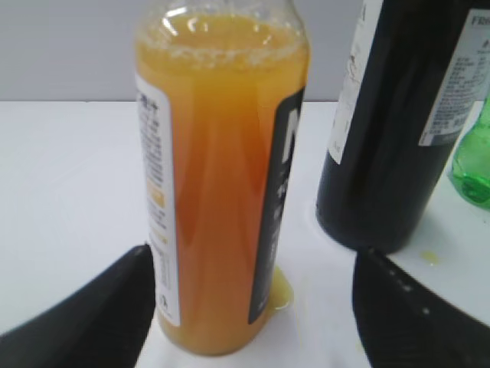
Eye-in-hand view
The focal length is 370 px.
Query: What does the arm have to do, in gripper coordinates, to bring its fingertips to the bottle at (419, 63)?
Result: 6.6cm right, 6.1cm up, 5.6cm forward.
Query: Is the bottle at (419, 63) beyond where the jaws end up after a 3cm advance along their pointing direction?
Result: Yep.
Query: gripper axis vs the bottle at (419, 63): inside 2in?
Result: Nope.
